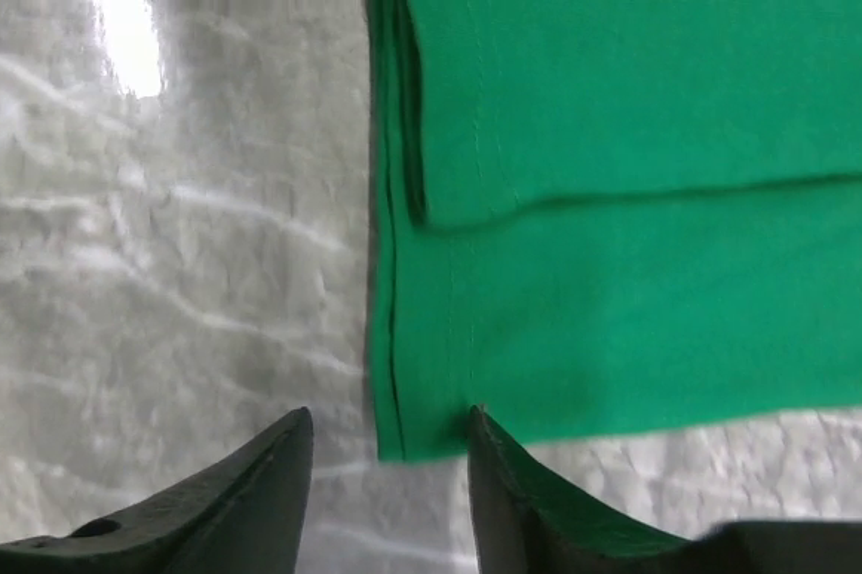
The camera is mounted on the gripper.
Operator check: the green cloth at (625, 186) left or right of TCP?
Answer: right
How much reach is still needed along the approach axis to get level with the green cloth at (625, 186), in centimetres?
Answer: 4.4 cm
